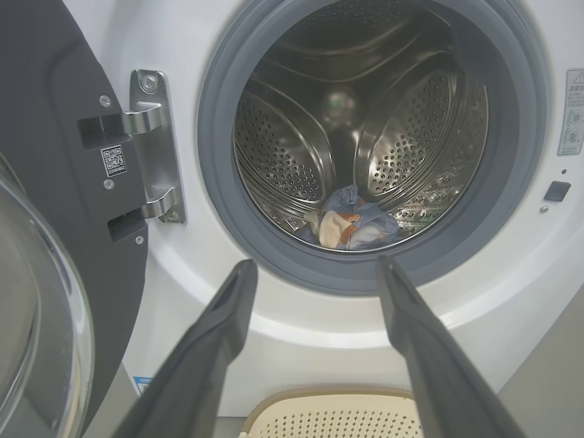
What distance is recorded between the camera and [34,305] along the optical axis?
7.63 inches

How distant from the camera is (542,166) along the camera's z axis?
10.36 inches

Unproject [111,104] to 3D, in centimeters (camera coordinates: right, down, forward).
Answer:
(-12.0, -7.6, 20.6)

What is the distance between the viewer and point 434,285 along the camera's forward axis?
353 millimetres

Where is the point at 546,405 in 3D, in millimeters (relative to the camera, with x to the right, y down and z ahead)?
(489, 363, 515)

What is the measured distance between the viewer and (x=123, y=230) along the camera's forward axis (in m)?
0.253

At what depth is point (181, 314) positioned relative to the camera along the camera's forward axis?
36.4 cm

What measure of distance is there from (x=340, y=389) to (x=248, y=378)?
13.1cm

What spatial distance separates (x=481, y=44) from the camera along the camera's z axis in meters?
0.223

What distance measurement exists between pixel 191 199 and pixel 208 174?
0.035 metres

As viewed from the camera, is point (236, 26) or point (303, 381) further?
point (303, 381)

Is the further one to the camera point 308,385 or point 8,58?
point 308,385

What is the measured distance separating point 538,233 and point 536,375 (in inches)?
18.65

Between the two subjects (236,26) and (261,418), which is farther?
(261,418)

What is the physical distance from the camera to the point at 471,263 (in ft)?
1.090

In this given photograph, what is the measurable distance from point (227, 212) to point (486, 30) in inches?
10.65

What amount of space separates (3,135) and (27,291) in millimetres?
92

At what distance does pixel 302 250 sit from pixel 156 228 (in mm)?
172

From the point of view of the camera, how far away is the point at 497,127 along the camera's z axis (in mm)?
275

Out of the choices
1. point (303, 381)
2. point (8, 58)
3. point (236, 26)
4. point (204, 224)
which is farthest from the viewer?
point (303, 381)

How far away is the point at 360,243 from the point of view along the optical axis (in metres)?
0.430

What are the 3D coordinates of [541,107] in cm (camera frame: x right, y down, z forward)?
(21.8, -9.7, 23.2)

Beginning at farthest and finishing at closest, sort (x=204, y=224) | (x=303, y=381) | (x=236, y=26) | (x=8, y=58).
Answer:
1. (x=303, y=381)
2. (x=204, y=224)
3. (x=236, y=26)
4. (x=8, y=58)
